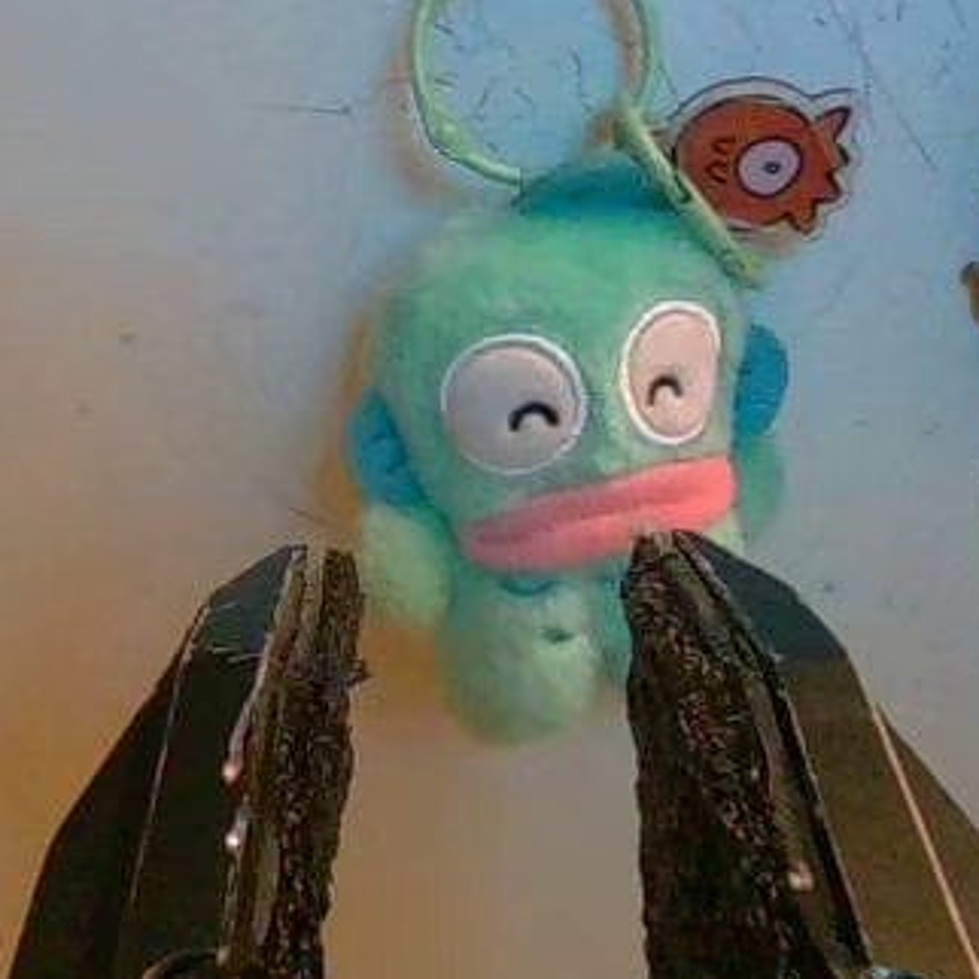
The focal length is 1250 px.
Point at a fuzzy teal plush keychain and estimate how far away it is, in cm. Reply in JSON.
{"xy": [570, 396], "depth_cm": 18.5}
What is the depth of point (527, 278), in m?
0.186
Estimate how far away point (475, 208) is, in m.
0.204
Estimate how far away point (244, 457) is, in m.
0.231
